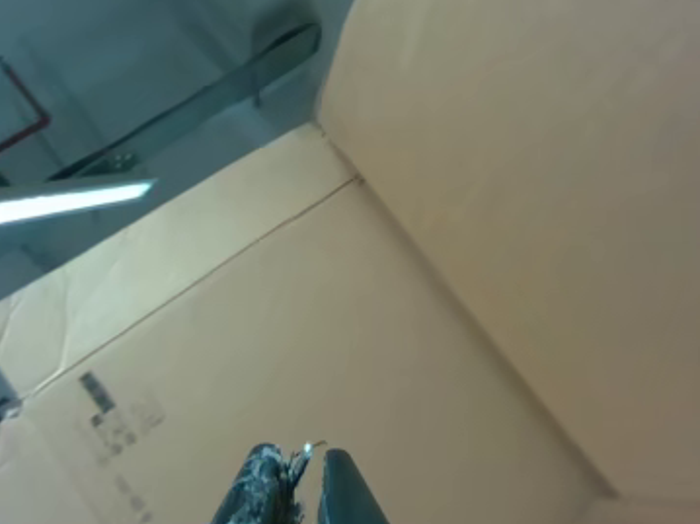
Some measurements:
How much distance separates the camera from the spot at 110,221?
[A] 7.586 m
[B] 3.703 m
[B]
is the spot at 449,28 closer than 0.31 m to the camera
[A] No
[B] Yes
[A]
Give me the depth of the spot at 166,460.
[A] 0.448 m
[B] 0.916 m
[B]
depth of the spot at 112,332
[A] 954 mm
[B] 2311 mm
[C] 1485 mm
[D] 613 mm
[A]
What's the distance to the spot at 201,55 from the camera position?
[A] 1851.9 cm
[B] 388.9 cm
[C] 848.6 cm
[B]
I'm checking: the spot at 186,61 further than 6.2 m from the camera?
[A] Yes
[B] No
[B]
